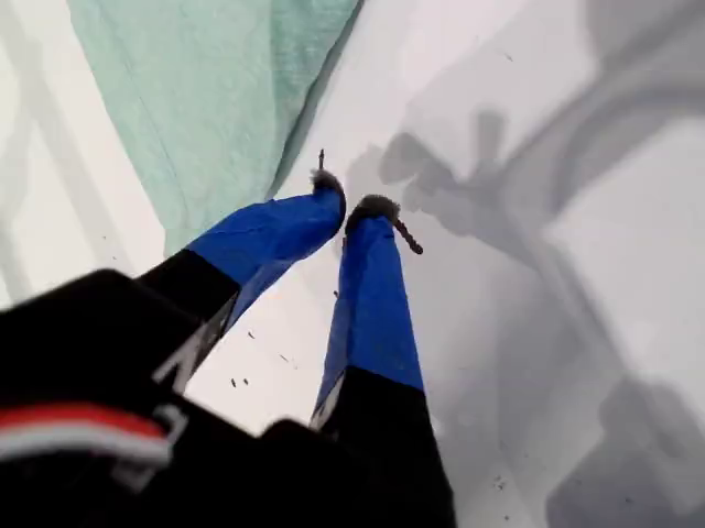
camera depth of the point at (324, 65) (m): 0.200
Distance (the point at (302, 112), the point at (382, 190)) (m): 0.048
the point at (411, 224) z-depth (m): 0.192
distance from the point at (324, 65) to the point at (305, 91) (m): 0.013
